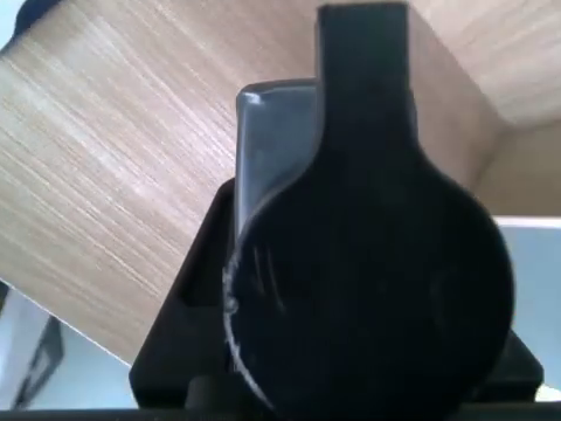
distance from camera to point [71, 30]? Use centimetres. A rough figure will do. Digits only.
30
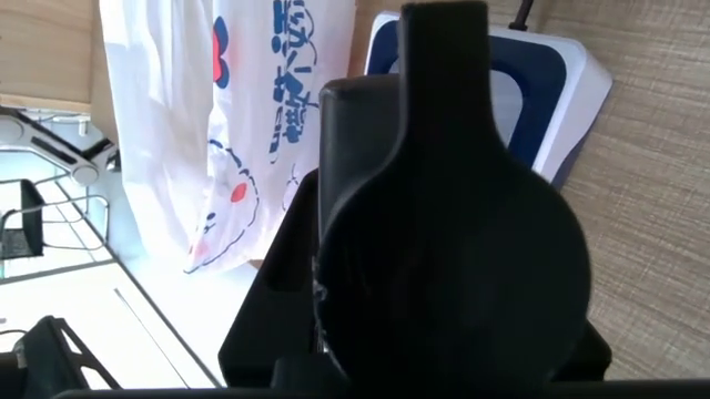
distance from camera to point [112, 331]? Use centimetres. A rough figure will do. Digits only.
207
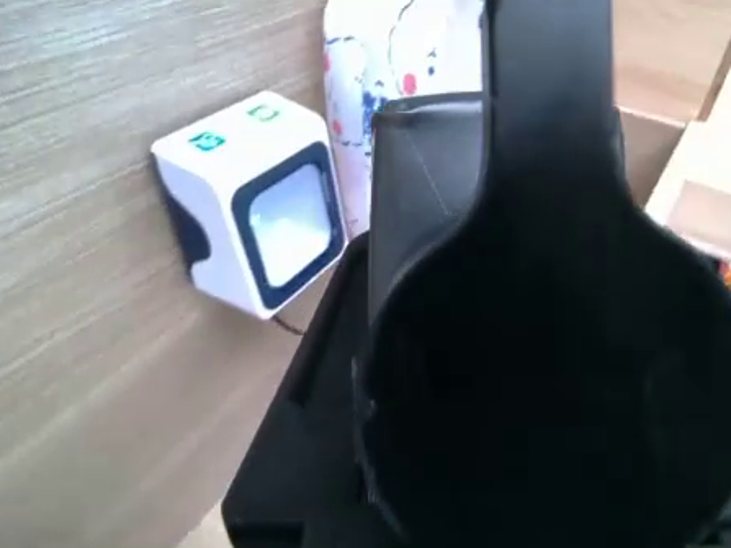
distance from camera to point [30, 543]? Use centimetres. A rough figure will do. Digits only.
36
